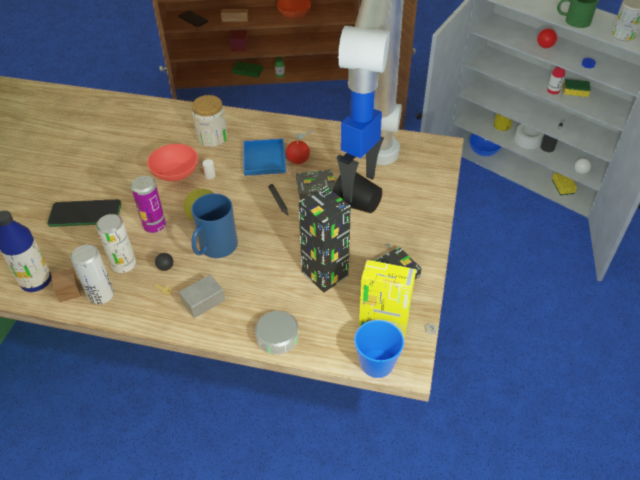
**Along the viewing direction, how far away is the can @ (116, 243)?
(1) 17 centimetres
(2) 68 centimetres
(3) 34 centimetres
(4) 135 centimetres**
4

**Are the camera and the block @ (202, 296) separated by more than 190 centimetres?
(1) Yes
(2) No**
2

**Could you estimate how far the box @ (314, 182) is from the camera?
(1) 156 centimetres
(2) 90 centimetres
(3) 470 centimetres
(4) 271 centimetres**
1

**Please compare pixel (100, 278) and pixel (409, 178) and say which is nearer to the camera.
(1) pixel (100, 278)
(2) pixel (409, 178)**
1

**Where along the depth axis is the ball @ (164, 261), counting from the camera?
(1) 139 centimetres
(2) 287 centimetres
(3) 68 centimetres**
1

